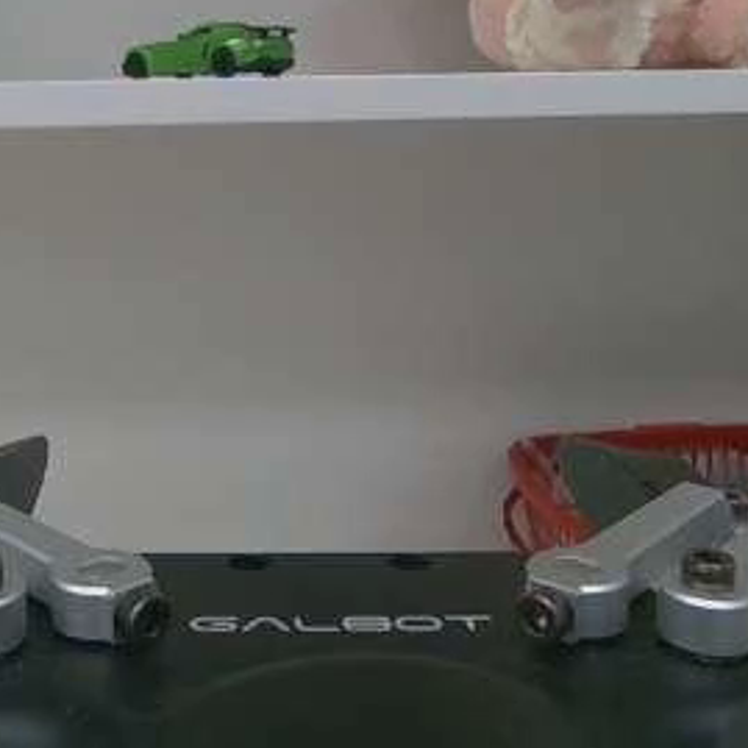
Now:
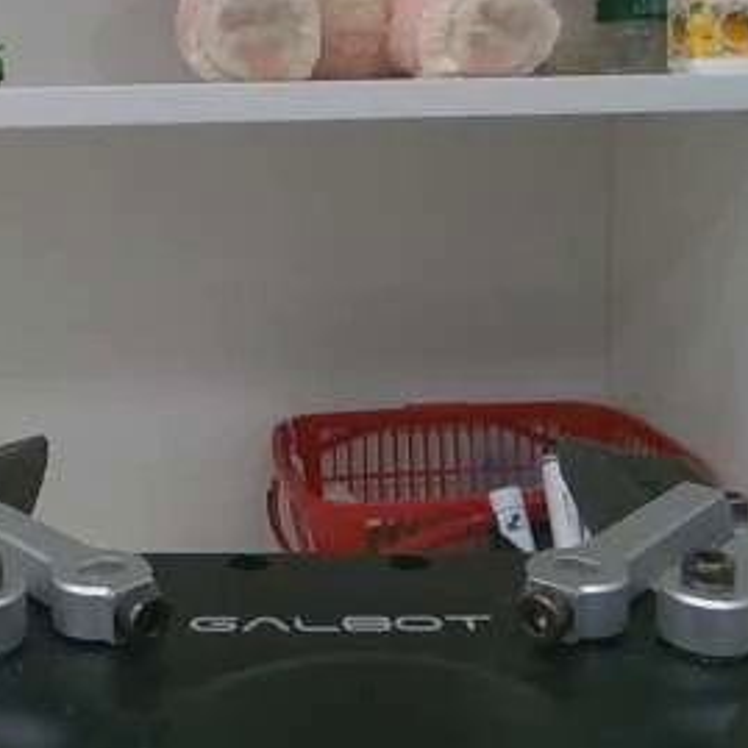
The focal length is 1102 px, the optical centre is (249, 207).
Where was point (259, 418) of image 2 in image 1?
[480, 441]
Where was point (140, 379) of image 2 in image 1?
[353, 398]
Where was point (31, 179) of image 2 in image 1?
[242, 179]
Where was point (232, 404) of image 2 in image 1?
[451, 425]
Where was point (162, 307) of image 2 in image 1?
[379, 319]
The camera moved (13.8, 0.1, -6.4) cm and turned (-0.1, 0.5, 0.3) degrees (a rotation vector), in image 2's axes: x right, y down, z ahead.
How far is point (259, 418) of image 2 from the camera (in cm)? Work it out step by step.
In image 1: (480, 441)
Lens distortion: small
Corrected for the turn = (480, 441) rotated by (0.1, -0.5, -0.3) degrees = (471, 437)
Disparity in x = 471 - 259 = 212 px
Pixels from centre = 471 - 249 = 222 px
Depth = (focal length * move right - pixels from centre * move ahead) / disparity = (1102 * 13.8 - 222 * (-6.4)) / 212 = (15207.6 - (-1420.8)) / 212 = 16628.4 / 212 = 78.4 cm
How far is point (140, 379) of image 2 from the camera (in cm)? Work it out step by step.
In image 1: (353, 398)
Lens distortion: small
Corrected for the turn = (353, 398) rotated by (0.1, -0.5, -0.3) degrees = (344, 395)
Disparity in x = 344 - 140 = 204 px
Pixels from centre = 344 - 249 = 95 px
Depth = (focal length * move right - pixels from centre * move ahead) / disparity = (1102 * 13.8 - 95 * (-6.4)) / 204 = (15207.6 - (-608)) / 204 = 15815.6 / 204 = 77.5 cm
